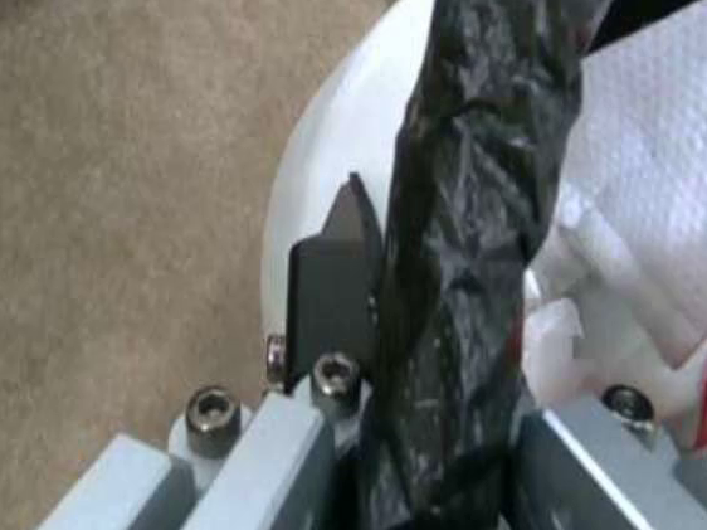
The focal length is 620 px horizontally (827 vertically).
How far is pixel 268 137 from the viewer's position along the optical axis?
0.536 metres

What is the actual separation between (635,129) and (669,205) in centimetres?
1.7

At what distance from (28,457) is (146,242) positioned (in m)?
0.140

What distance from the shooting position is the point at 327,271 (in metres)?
0.118

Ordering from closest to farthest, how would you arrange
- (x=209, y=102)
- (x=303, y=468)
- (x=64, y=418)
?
(x=303, y=468), (x=64, y=418), (x=209, y=102)

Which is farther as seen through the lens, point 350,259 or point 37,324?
point 37,324

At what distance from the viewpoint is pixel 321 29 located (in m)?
0.596

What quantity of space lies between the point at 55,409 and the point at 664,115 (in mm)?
387

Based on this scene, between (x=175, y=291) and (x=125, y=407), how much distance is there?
0.074 m

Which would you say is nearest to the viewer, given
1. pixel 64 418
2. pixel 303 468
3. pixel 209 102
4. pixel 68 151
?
pixel 303 468

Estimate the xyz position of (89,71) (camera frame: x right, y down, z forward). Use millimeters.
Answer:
(-215, -118, 482)

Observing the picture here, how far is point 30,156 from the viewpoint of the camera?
0.444 meters

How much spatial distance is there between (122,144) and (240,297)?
13.2cm

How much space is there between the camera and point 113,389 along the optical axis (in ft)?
1.391

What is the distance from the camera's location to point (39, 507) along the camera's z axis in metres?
0.385

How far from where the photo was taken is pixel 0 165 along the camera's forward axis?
0.433 m

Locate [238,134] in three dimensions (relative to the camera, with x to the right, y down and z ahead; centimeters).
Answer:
(-10.0, -8.5, 52.4)

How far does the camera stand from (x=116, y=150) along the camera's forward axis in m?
0.473

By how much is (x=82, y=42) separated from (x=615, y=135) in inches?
17.69

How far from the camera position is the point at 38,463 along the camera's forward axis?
1.287 ft

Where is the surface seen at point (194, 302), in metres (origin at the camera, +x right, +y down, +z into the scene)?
(-0.122, 0.021, 0.465)

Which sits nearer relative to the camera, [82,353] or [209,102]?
[82,353]

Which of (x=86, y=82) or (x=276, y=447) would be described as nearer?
(x=276, y=447)
